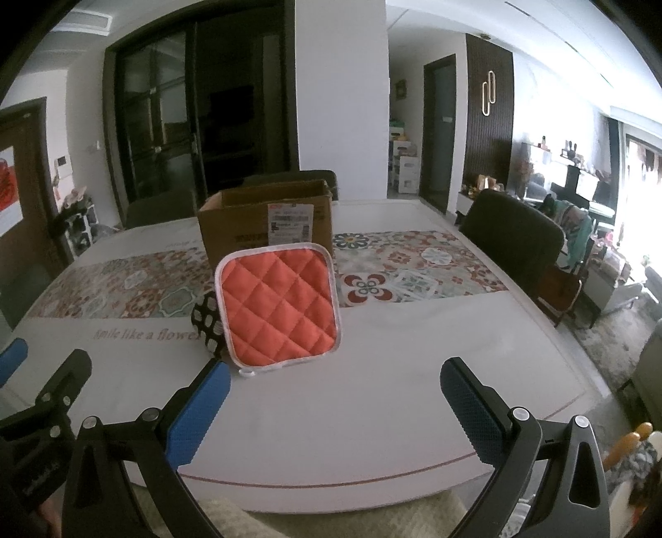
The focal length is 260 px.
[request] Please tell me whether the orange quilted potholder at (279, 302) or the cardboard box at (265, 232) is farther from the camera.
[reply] cardboard box
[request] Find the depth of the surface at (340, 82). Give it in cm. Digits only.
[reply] 123.4
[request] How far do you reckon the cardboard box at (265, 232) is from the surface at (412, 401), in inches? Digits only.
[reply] 13.4
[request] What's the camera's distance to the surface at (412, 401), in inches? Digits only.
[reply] 10.4
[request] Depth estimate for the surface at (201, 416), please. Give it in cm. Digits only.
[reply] 7.6
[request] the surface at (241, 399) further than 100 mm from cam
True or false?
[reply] True.
